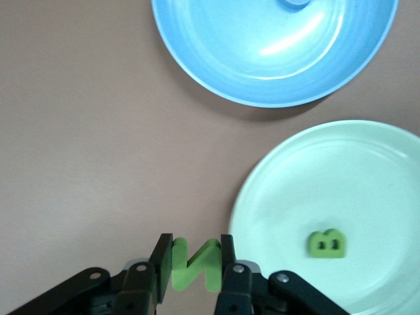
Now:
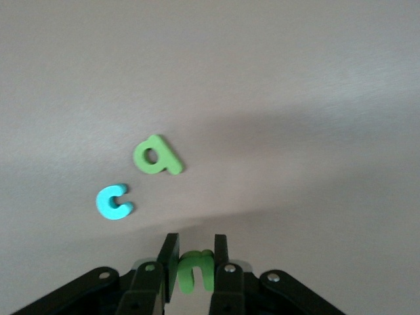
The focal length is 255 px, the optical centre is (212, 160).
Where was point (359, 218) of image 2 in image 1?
[57, 164]
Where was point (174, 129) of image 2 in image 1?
out of view
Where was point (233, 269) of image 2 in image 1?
on the gripper
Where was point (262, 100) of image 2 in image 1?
out of view
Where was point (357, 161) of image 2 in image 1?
[36, 125]
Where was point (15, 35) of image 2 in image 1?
out of view
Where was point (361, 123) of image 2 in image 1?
[26, 97]
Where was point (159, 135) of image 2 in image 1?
out of view
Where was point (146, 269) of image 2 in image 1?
on the gripper
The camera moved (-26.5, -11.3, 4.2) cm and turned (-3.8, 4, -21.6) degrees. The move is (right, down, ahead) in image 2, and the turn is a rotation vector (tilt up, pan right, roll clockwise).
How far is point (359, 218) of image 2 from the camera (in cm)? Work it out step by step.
Same point in image 1: (57, 164)
Lens distortion: small
Corrected for the turn = (57, 164) rotated by (3.8, -4, 21.6) degrees = (44, 83)
Disparity in x = 44 - 359 = -315 px
Pixels from centre = 44 - 212 = -168 px
Depth = (focal length * move right - pixels from centre * move ahead) / disparity = (255 * (-26.5) - (-168) * 4.2) / (-315) = (-6757.5 - (-705.6)) / (-315) = -6051.9 / (-315) = 19.2 cm
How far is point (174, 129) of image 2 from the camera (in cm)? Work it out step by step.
Same point in image 1: out of view, so can't triangulate
Depth ~ 18.3 cm
